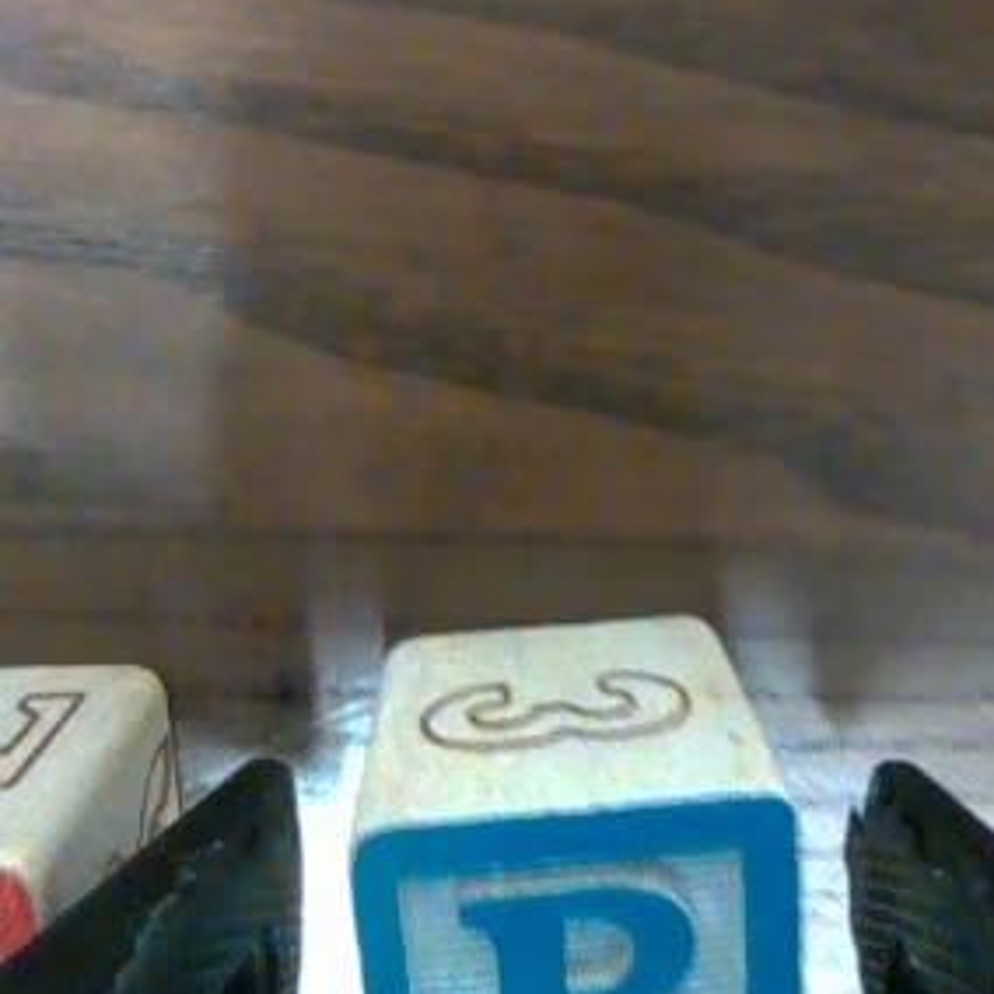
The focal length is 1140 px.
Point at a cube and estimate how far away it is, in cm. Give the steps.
Pixel: (572, 848)
Endpoints: (355, 838), (796, 838)
Span in pixels = 796 - 355 = 441 px
Actual span ≈ 2.9 cm
Depth = focal length · actual span / span in pixels = 1140 · 2.9 / 441 = 7.5 cm
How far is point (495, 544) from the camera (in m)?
0.101
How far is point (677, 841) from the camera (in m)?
0.074
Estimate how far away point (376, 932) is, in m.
0.074
